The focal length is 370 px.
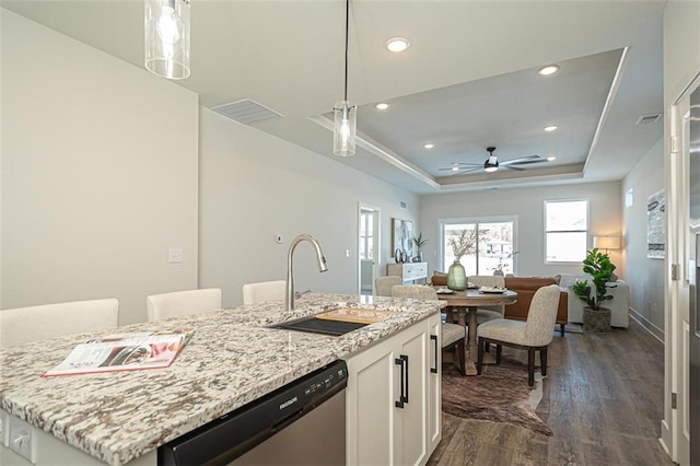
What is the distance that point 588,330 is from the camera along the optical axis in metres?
5.34

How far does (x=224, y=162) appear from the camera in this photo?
3.98 m

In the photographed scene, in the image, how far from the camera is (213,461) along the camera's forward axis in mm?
769

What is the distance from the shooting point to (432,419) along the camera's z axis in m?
2.12

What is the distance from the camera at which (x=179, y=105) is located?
334 centimetres

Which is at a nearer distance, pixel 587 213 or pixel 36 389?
pixel 36 389

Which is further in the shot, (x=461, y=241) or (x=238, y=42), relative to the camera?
(x=461, y=241)

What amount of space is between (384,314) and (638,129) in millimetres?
4260

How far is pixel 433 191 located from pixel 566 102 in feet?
16.1

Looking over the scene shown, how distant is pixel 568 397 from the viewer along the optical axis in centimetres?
304

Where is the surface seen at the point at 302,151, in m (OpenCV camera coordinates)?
(-0.67, -1.15, 5.20)

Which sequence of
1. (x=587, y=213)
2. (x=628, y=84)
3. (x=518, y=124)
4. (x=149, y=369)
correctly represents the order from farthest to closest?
(x=587, y=213) > (x=518, y=124) > (x=628, y=84) > (x=149, y=369)

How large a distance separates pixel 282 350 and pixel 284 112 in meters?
3.19

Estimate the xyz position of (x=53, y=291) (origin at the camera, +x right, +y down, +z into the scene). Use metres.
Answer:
(-2.02, 0.40, 2.50)

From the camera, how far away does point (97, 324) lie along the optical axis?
5.69 feet

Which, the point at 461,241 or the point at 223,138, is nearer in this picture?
the point at 223,138

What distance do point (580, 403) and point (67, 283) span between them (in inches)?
156

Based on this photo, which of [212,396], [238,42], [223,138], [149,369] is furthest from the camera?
[223,138]

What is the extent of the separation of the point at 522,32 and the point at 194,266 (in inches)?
128

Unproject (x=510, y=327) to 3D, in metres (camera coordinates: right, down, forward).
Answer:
(1.53, 0.90, 3.50)

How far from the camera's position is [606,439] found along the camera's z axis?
7.85 feet

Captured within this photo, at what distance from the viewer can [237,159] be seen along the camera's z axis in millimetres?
4152

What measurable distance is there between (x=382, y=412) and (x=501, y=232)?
8.27m
